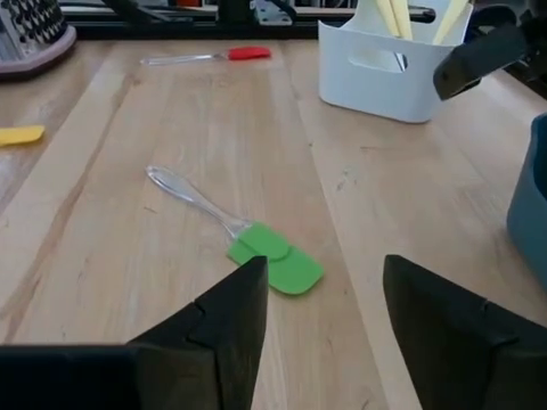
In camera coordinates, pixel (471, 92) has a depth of 17.2 inches.
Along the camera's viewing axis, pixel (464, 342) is 2.5 inches out.
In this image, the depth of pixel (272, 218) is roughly 10.6 inches.
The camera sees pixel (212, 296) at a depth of 3.0 inches.
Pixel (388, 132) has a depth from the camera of 14.3 inches.
